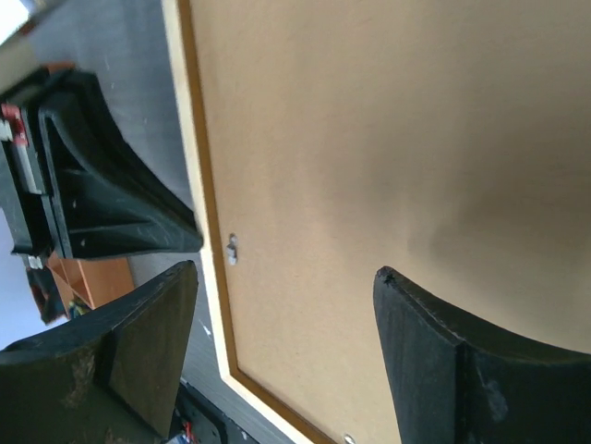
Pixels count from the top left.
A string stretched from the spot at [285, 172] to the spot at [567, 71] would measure 4.9 inches.
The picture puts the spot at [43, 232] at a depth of 9.1 inches.
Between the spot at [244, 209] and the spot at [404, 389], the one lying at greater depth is the spot at [244, 209].
